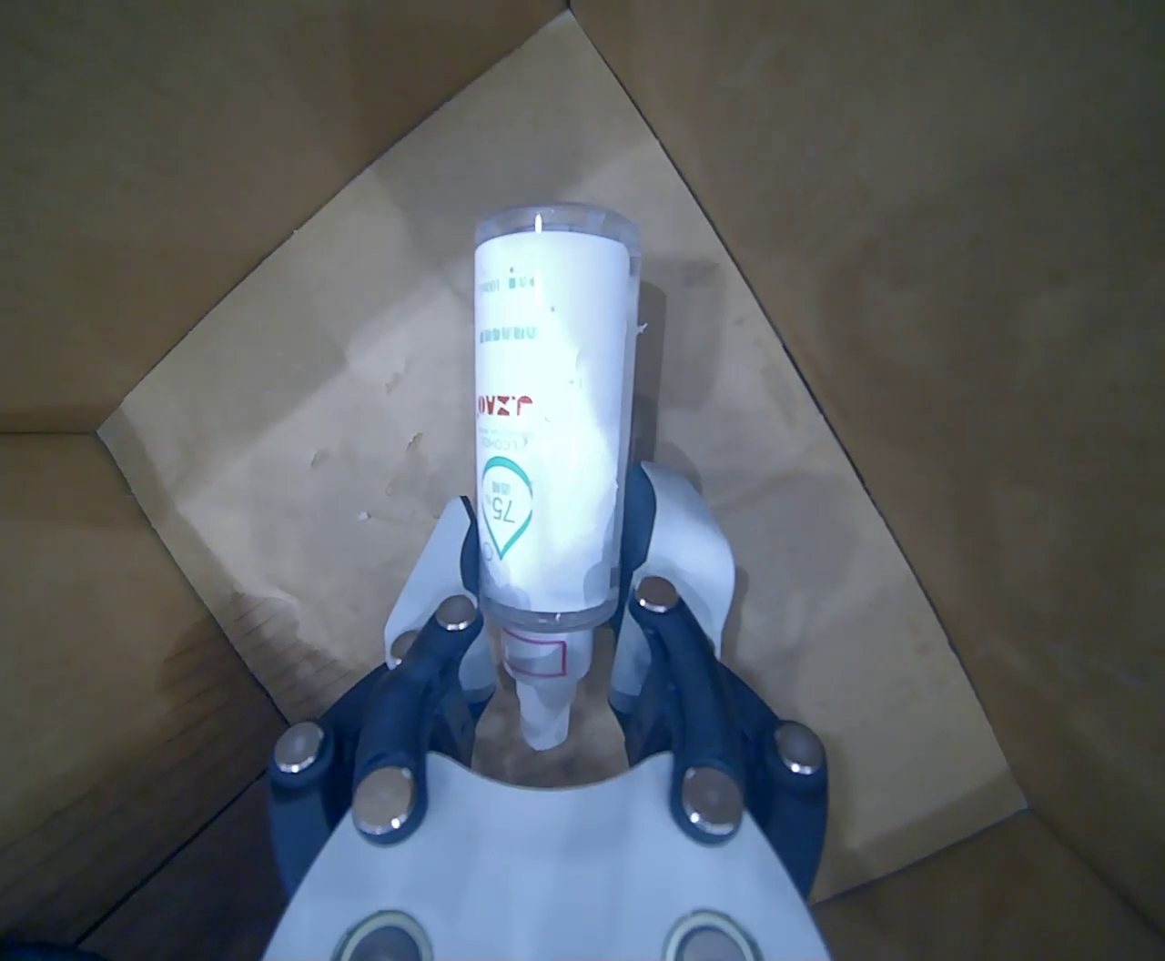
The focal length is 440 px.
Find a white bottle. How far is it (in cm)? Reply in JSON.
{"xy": [556, 271], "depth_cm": 8.7}
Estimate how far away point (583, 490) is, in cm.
9.9
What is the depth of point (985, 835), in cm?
13.5
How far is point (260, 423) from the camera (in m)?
0.148
